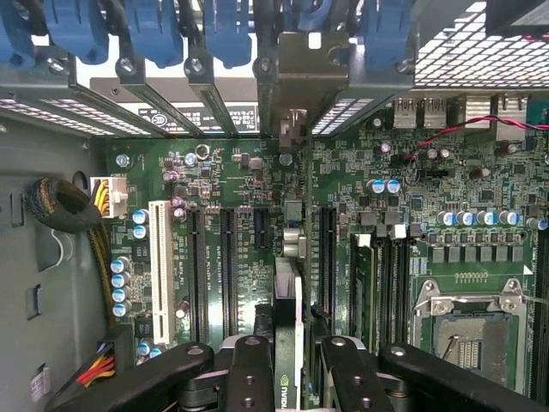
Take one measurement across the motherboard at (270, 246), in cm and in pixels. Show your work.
Physical size ~ 27.6 cm
Edge pixels: (111, 237), (537, 263)
Size in pixels = sqrt((537 - 111)**2 + (263 - 237)**2) = 427 px
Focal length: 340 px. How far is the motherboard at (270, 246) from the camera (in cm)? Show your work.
Depth = focal length * physical size / size in pixels = 340 * 27.6 / 427 = 22.0 cm
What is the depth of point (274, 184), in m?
0.213
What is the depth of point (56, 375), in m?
0.168
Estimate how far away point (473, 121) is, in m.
0.180
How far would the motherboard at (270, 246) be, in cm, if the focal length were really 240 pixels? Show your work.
Depth = focal length * physical size / size in pixels = 240 * 27.6 / 427 = 15.5 cm
